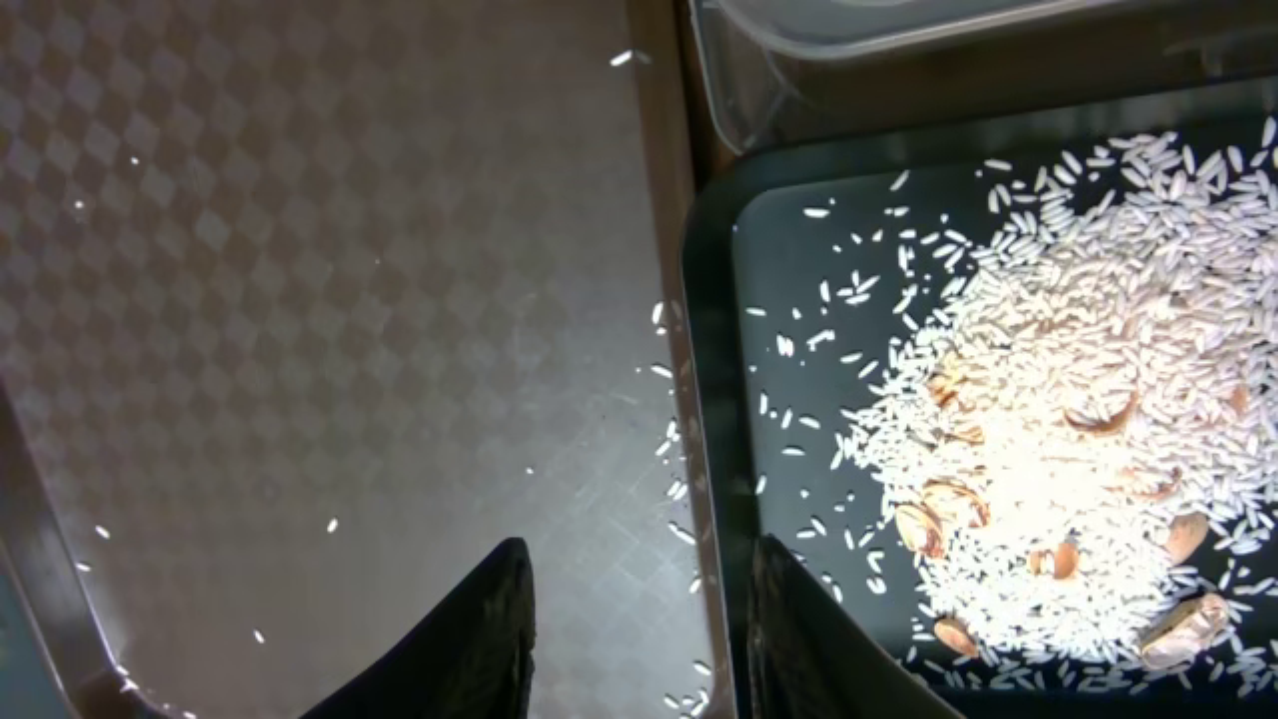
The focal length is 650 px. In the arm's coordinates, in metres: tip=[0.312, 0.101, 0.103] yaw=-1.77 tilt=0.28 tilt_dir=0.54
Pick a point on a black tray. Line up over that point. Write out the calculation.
Black tray: pixel (761, 256)
Spot straight below the gripper: (701, 394)
Gap right in the picture: about 0.016 m
Gap up in the picture: about 0.042 m
Picture right, in the arm's axes = (cos(yaw), sin(yaw)) = (cos(-1.77), sin(-1.77)) = (-0.198, -0.980)
Picture up, in the arm's axes = (-sin(yaw), cos(yaw)) = (0.980, -0.198)
Move = gap right * picture right + gap up * picture up = 0.016 * (-0.198, -0.980) + 0.042 * (0.980, -0.198) = (0.038, -0.024) m
Target = tip + move = (0.312, 0.101) + (0.038, -0.024) = (0.350, 0.077) m
Distance to move = sqrt(0.038^2 + (-0.024)^2) = 0.045 m
Lined up to begin with (within 0.02 m)? 0.045 >= 0.02, so no
